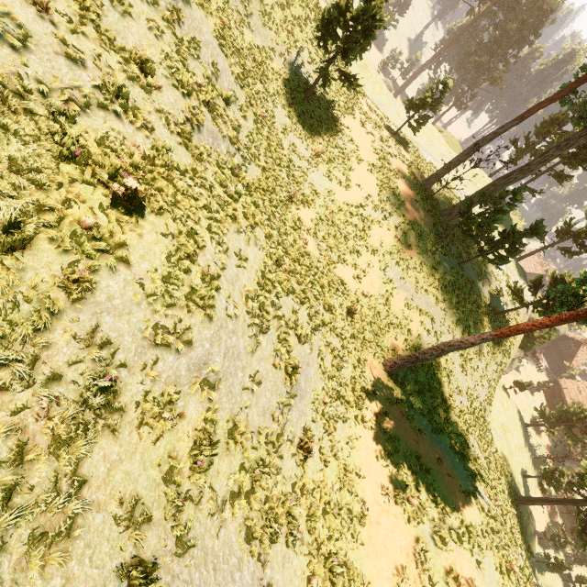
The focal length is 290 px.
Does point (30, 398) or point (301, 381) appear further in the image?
point (301, 381)

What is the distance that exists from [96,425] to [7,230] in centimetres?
310

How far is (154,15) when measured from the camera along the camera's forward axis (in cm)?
907

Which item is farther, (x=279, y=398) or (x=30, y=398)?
(x=279, y=398)

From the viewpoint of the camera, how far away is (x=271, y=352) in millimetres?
9016

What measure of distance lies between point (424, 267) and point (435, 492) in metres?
14.3

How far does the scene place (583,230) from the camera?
30.1 metres

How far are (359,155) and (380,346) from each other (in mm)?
14870

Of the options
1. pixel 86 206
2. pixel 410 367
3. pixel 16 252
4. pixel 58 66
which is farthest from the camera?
pixel 410 367

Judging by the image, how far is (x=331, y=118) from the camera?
23.0m

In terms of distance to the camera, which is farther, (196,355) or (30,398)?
(196,355)

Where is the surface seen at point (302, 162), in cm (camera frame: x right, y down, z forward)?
(57, -854, 1919)

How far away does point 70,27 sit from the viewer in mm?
6457

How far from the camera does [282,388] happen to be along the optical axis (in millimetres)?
9320

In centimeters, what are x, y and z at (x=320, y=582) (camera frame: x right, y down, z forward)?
(77, 823, 834)

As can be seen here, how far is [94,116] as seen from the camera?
633 cm

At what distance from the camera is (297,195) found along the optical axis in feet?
57.2

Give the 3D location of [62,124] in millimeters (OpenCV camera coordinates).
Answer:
(-4169, -3058, 5305)

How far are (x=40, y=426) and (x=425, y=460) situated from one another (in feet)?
51.5

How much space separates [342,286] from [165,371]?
12.8 meters

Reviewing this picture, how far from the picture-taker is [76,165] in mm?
5430

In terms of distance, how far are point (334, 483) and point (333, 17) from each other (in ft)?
81.7

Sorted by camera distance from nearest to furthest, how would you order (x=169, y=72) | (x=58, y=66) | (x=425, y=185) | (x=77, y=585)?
(x=77, y=585) < (x=58, y=66) < (x=169, y=72) < (x=425, y=185)
